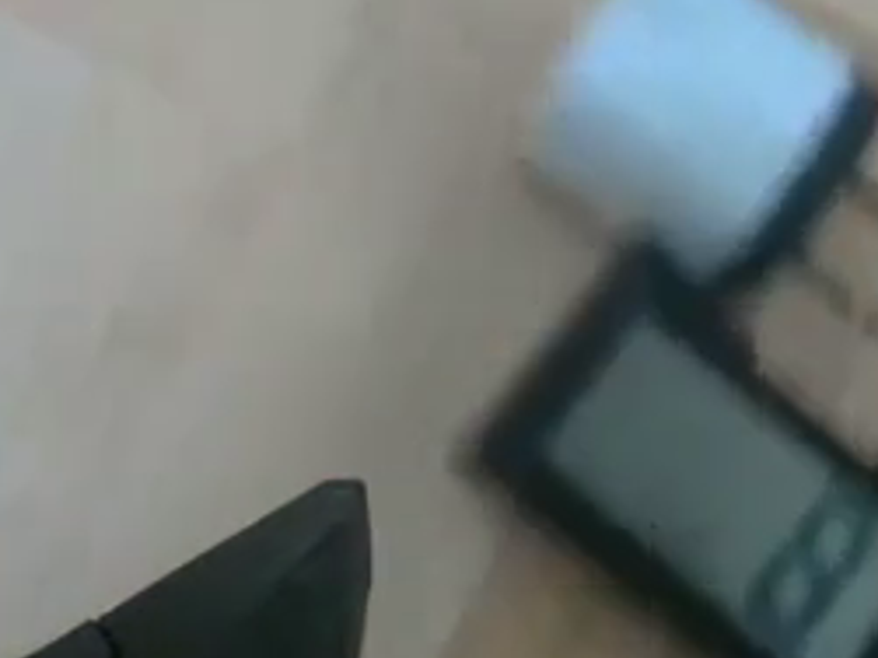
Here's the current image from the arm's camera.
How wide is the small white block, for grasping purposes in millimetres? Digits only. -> 35
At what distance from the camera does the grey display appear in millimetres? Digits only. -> 135
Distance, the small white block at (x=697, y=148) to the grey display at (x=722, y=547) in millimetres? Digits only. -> 47
